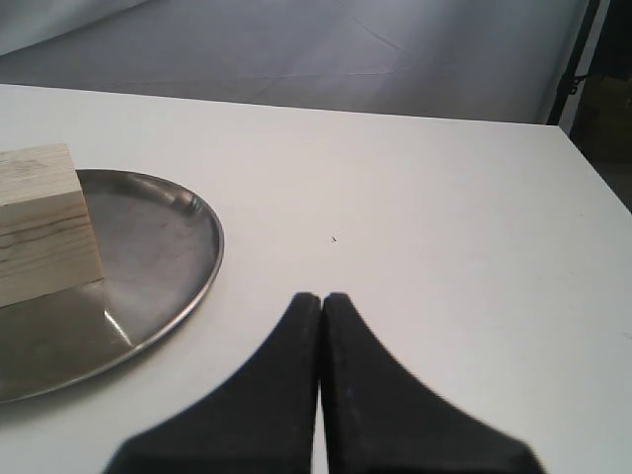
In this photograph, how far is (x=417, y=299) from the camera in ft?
1.246

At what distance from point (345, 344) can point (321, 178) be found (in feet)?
1.437

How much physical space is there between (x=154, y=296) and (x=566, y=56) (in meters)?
1.065

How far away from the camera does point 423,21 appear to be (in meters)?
1.035

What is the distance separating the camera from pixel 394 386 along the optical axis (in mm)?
74

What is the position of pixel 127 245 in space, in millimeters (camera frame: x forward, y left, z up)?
(405, 155, -23)

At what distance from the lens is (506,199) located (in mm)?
511

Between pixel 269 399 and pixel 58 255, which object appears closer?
pixel 269 399

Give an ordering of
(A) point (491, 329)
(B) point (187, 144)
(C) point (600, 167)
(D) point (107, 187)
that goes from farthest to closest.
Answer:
(C) point (600, 167) → (B) point (187, 144) → (D) point (107, 187) → (A) point (491, 329)

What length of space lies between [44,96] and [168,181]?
31.3 centimetres

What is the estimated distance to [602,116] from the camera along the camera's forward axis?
100.99 inches

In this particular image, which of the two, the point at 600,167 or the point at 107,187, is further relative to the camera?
the point at 600,167

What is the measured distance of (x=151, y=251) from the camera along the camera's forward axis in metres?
0.401

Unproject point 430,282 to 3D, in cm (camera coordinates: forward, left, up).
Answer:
(39.7, -9.3, -5.4)

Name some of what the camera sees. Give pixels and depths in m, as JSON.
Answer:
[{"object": "cube", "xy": [39, 222], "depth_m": 0.326}, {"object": "plate", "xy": [158, 247], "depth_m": 0.406}]

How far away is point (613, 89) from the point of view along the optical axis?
2.810 m

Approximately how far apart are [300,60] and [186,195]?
0.714 meters

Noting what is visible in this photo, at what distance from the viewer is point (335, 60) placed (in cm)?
107.5
